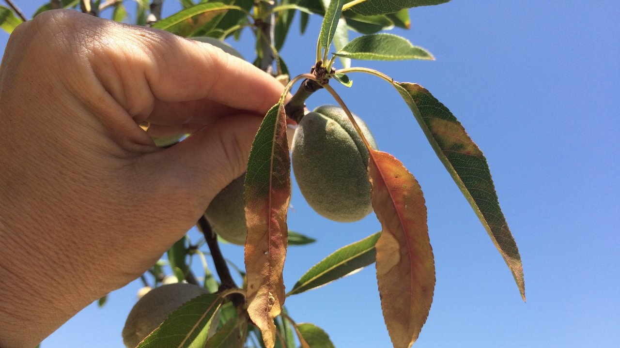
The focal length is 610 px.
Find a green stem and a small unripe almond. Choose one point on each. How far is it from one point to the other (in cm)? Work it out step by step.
Green stem: at (348, 114), depth ≈ 17.8 cm
Small unripe almond: at (332, 163), depth ≈ 19.1 cm
Difference across the image ≈ 1.5 cm
Depth difference = 19.1 - 17.8 = 1.3 cm
Total distance = √(difference across the image² + depth difference²) = √(1.5² + 1.3²) = 2.0 cm
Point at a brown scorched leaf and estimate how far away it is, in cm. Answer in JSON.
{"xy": [464, 170], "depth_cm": 15.9}
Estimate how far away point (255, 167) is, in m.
0.157
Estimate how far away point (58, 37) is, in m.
0.164
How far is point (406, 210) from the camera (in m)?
0.164
